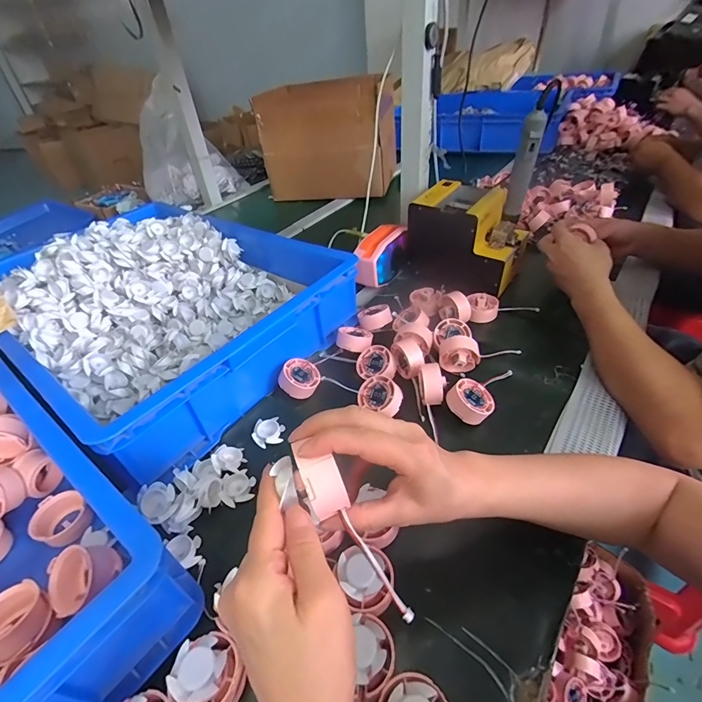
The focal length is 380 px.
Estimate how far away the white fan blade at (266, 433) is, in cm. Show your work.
Endpoints: (253, 429), (286, 429)
Actual size ≈ 4.3 cm
Size in the image = 286 − 253 = 33 px
Distance from the camera = focal length × actual size ÷ size in the image = 380 × 4.3 ÷ 33 = 49.5 cm
